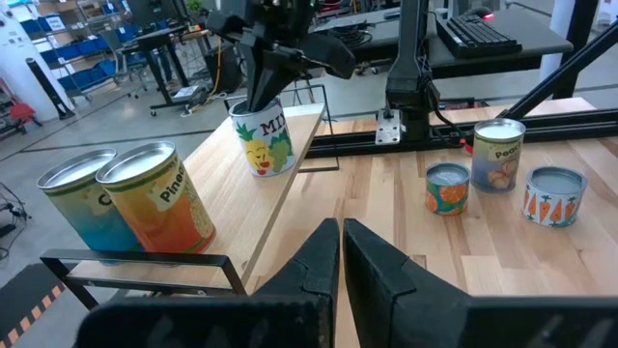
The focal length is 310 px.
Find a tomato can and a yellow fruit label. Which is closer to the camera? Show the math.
Tomato can: at (75, 193), depth ≈ 26.9 cm
Yellow fruit label: at (503, 151), depth ≈ 45.7 cm
Comparison: 26.9 < 45.7
Closer: tomato can
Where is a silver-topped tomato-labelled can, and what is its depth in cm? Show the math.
Position in the image: (498, 131)
Opposite edges: (494, 192), (500, 119)
Apparent span = √((500 - 494)² + (192 - 119)²) = 73 px
Physical span ≈ 11.6 cm
Distance from the camera = focal length × physical span / apparent span = 310 × 11.6 / 73 = 49.3 cm
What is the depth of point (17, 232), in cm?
231.4
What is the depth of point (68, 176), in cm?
28.1
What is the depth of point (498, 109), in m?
0.715
